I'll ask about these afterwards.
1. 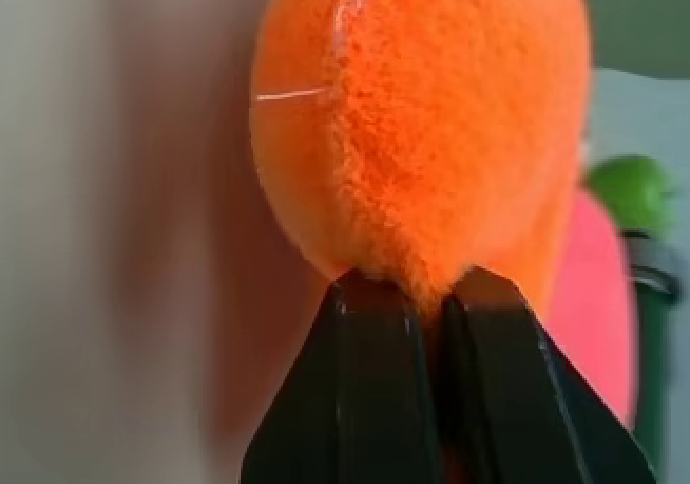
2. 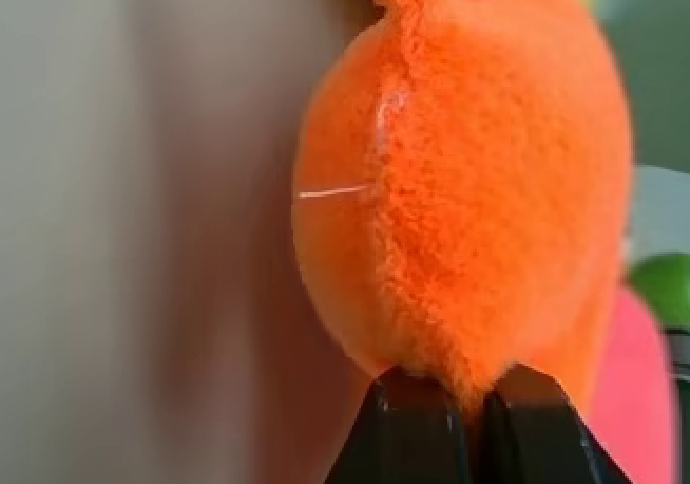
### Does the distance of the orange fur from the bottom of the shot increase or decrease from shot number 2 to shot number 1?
increase

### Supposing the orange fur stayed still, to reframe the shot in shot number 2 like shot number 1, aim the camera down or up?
down

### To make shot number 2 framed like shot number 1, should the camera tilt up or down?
down

